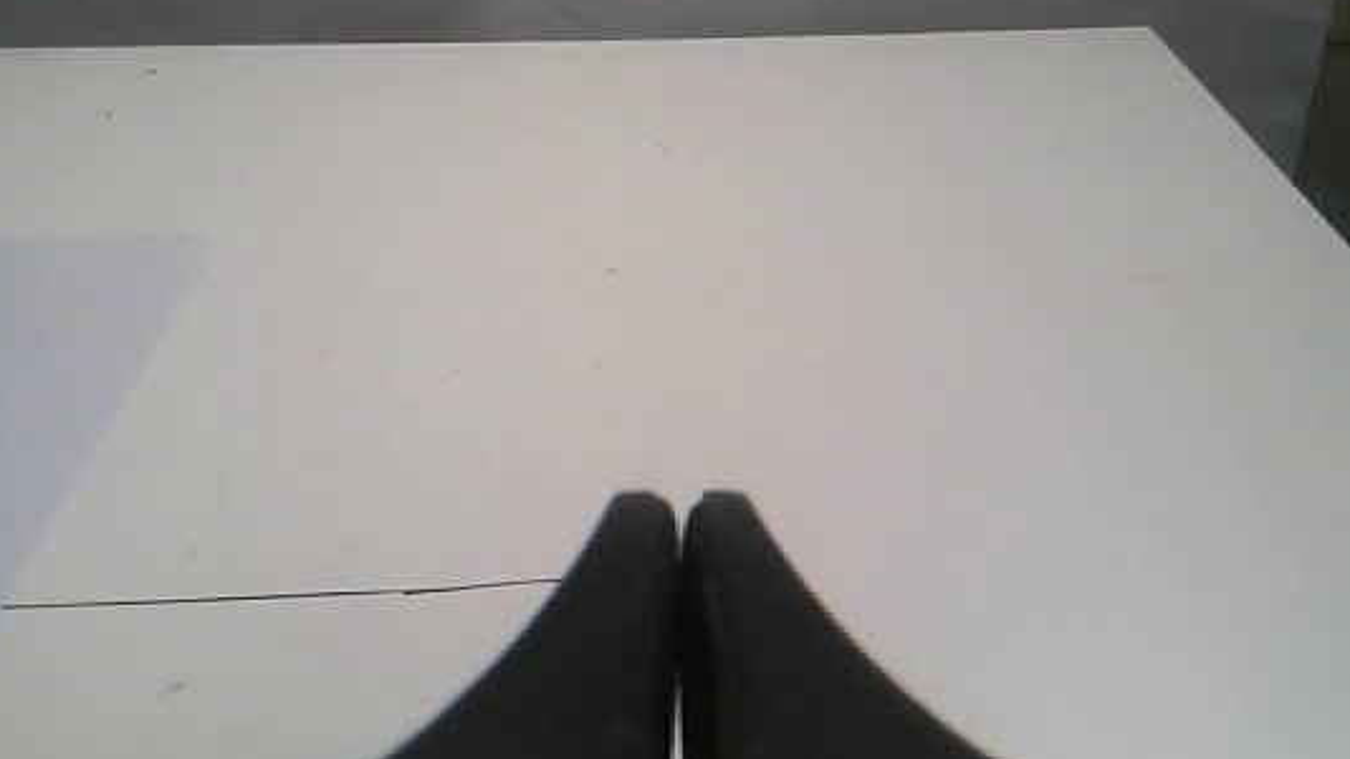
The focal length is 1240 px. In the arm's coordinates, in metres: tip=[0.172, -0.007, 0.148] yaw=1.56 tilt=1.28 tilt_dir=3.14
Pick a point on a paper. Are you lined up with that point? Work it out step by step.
Paper: pixel (1, 350)
Going straight down, the gripper lands: below the picture
Error right in the picture ≈ -0.231 m
Error up in the picture ≈ 0.267 m
Picture right, in the arm's axes = (cos(yaw), sin(yaw)) = (cos(1.56), sin(1.56)) = (0.011, 1.000)
Picture up, in the arm's axes = (-sin(yaw), cos(yaw)) = (-1.000, 0.011)
Move = error right × picture right + error up × picture up = -0.231 × (0.011, 1.000) + 0.267 × (-1.000, 0.011) = (-0.270, -0.228) m
Goal = tip + move = (0.172, -0.007) + (-0.270, -0.228) = (-0.098, -0.235) m
Length of the move = √((-0.270)² + (-0.228)²) = 0.353 m
Lined up (within 0.02 m)? 0.353 ≥ 0.02, so no
